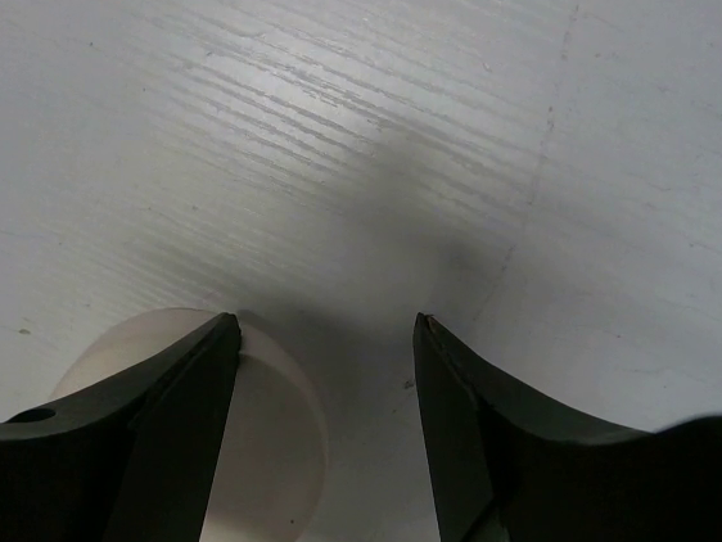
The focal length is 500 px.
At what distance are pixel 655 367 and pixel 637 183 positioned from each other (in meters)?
0.06

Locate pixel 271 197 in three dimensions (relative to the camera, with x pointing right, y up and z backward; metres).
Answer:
(-0.026, 0.021, -0.145)

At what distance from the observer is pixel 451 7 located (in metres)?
0.13

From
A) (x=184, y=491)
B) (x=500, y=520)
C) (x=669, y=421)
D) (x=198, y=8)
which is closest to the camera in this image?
(x=500, y=520)

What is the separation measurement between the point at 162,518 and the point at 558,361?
116mm

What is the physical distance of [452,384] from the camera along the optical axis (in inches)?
3.89

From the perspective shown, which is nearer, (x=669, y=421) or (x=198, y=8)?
(x=198, y=8)

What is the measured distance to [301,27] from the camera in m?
0.14

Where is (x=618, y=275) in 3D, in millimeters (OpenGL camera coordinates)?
(75, -1, -147)

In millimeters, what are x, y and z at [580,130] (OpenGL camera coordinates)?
(60, 39, -139)

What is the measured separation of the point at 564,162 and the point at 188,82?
4.24 inches

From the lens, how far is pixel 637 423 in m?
0.16

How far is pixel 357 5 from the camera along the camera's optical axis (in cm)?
13.4

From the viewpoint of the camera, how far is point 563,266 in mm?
147

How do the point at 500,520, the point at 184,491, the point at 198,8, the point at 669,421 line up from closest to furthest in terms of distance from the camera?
1. the point at 500,520
2. the point at 184,491
3. the point at 198,8
4. the point at 669,421

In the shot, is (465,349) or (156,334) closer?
(465,349)

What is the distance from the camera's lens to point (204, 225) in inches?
5.79

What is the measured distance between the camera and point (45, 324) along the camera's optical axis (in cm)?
15.4

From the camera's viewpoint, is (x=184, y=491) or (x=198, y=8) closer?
(x=184, y=491)

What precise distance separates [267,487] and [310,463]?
1.5 centimetres

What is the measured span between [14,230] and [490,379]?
14.4cm

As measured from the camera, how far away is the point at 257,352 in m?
0.15

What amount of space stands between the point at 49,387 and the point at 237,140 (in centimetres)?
10.1
